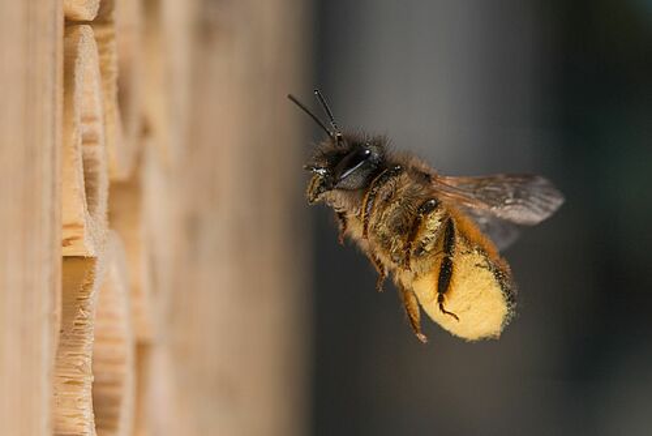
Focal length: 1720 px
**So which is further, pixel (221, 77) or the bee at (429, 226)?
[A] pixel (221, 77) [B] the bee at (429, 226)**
A

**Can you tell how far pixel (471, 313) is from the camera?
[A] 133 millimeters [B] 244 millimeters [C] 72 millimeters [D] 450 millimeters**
C

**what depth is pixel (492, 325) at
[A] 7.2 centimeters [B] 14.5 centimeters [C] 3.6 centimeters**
A

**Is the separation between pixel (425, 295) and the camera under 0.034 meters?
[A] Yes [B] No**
B

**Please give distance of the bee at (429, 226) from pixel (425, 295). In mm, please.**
3 millimeters

